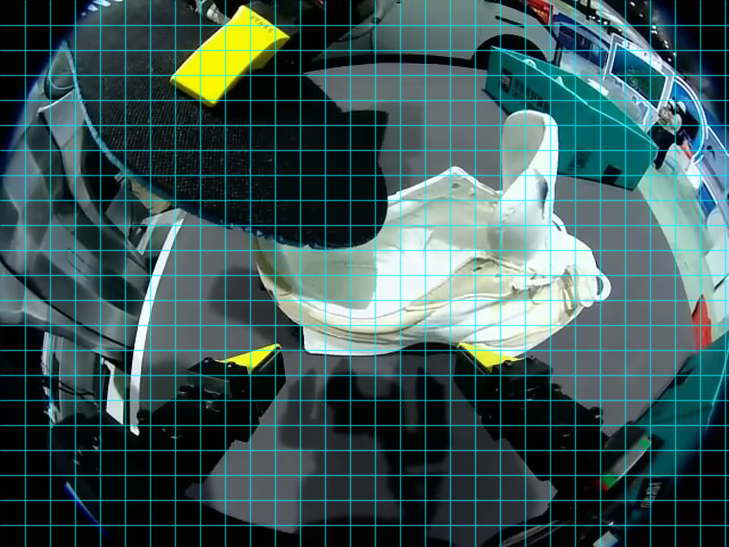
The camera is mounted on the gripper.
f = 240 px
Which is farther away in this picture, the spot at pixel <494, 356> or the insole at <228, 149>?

the spot at pixel <494, 356>

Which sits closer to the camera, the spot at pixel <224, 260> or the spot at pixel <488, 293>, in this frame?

the spot at pixel <488, 293>

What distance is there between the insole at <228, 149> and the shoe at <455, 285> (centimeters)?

approx. 10.8 cm

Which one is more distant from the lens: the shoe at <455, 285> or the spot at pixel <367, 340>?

the spot at pixel <367, 340>

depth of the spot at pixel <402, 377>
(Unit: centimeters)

approx. 17.9 cm

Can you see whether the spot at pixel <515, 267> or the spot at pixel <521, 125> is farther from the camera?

the spot at pixel <515, 267>

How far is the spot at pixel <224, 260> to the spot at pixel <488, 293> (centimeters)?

approx. 27.6 cm

